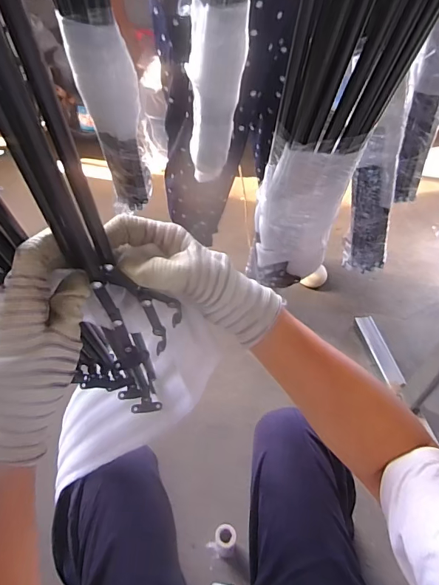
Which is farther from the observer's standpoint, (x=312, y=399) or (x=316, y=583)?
(x=316, y=583)

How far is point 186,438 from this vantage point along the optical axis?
3.442ft

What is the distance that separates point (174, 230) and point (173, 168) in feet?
2.771

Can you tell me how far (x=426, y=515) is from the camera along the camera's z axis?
271 mm

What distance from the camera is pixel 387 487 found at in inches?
12.51

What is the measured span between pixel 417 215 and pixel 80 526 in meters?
1.606

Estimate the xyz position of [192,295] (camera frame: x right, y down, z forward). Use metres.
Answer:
(-0.019, 0.002, 0.296)

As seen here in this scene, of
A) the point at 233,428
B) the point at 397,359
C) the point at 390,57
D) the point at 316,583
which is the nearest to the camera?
the point at 390,57

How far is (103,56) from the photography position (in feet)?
1.482

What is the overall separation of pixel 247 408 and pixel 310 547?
20.25 inches

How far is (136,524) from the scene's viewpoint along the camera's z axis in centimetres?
52.7

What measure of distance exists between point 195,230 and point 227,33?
0.703m

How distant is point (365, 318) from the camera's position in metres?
1.240

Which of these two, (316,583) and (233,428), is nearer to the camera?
(316,583)

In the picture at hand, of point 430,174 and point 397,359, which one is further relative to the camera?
point 430,174

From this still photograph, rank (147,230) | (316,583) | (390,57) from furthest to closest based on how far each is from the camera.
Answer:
1. (316,583)
2. (147,230)
3. (390,57)

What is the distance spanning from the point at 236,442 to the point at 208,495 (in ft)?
0.465

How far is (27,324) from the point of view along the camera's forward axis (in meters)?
0.256

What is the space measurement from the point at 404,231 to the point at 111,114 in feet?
4.895

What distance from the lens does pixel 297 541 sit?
0.538 meters

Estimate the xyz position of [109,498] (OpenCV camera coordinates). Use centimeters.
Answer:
(-14.4, 26.9, 53.8)

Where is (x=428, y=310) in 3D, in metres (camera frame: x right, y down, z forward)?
(0.655, 0.057, 1.294)

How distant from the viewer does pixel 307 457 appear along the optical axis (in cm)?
57.9
